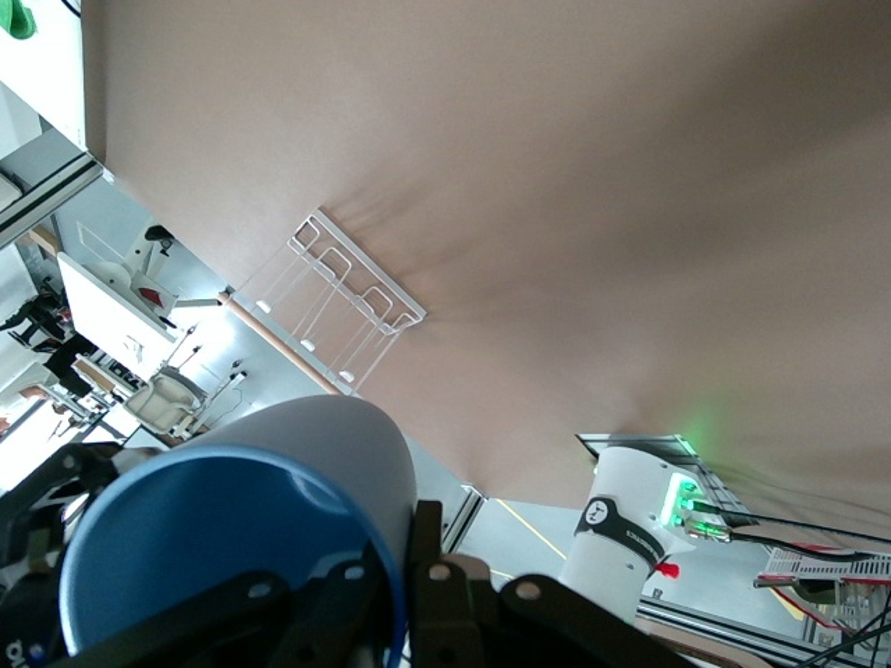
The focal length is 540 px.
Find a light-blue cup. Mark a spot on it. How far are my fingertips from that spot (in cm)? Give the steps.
Where the fingertips would meet: at (413, 532), depth ≈ 16.4 cm
Light-blue cup: at (286, 490), depth ≈ 19.2 cm
Forward = object depth - fingertip depth = 19.2 - 16.4 = 2.8 cm
Right of the fingertips ≈ -4.7 cm
Down from the fingertips ≈ -0.5 cm
Straight-line distance = √(forward² + right² + down²) = √(2.8² + (-4.7)² + (-0.5)²) = 5.5 cm
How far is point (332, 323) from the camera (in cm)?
97.3
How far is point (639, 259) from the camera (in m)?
0.537
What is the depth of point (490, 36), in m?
0.439
